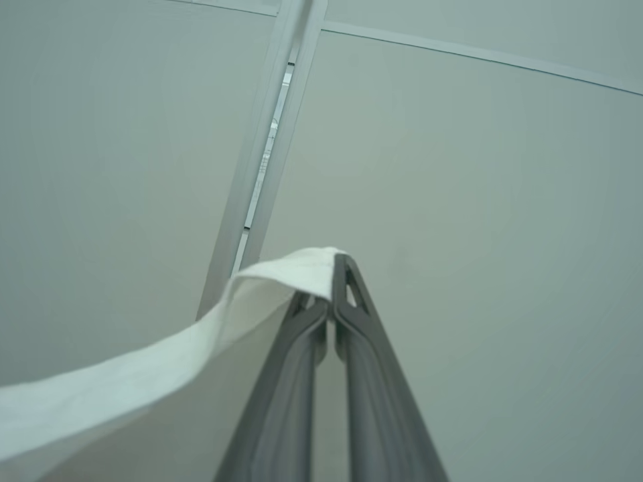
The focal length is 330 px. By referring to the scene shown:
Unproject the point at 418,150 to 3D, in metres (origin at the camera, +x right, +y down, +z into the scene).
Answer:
(0.171, -0.158, 0.577)

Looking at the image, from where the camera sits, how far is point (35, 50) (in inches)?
24.37

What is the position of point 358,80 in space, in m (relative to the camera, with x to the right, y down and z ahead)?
(0.068, -0.291, 0.594)

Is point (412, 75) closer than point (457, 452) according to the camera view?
No

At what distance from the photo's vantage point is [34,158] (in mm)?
603

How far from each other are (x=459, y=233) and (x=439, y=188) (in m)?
0.09

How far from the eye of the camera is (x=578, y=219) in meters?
0.56

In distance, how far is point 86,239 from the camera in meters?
0.59

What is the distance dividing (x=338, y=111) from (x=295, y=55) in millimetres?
141

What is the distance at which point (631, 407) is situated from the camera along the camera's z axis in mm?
537

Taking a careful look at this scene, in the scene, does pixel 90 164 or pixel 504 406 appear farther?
pixel 90 164

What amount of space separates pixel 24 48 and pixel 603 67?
1111mm

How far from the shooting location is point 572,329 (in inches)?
21.53

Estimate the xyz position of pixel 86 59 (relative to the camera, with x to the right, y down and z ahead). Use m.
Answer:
(-0.452, -0.349, 0.613)

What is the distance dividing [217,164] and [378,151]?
289 mm

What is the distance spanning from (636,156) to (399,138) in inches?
16.49

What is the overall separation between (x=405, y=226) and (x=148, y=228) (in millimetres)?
456

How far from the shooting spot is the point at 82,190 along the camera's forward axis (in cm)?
59.6

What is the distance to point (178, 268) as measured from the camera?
0.58 metres

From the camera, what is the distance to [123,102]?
60.4 centimetres
